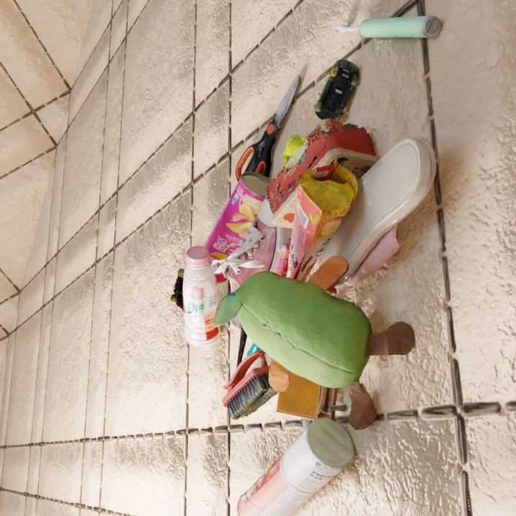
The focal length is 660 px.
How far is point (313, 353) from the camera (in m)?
0.80
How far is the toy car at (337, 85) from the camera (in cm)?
96.2
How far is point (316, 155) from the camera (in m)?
0.90
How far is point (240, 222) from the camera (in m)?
1.12
